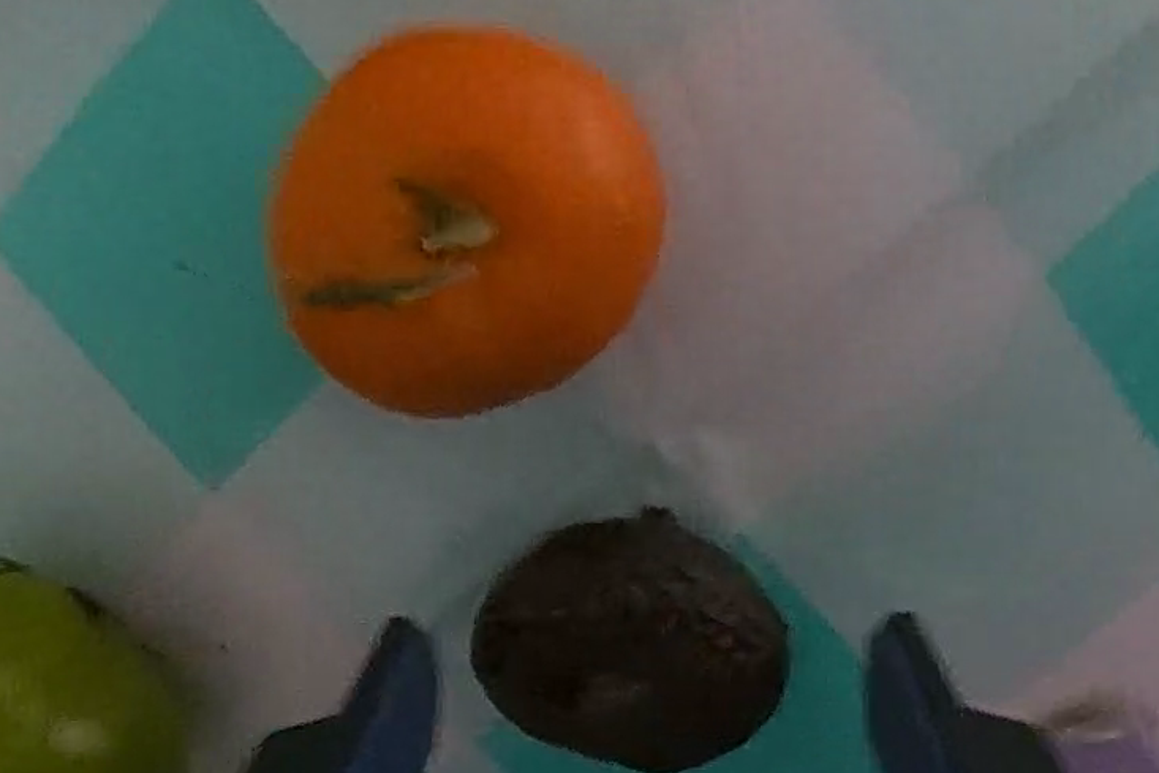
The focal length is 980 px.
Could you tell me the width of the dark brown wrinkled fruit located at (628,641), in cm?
3.6
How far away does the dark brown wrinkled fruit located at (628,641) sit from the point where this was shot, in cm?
11.4
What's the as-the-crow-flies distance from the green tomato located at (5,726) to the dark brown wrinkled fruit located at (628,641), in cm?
8.4
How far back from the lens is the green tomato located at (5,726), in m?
0.103
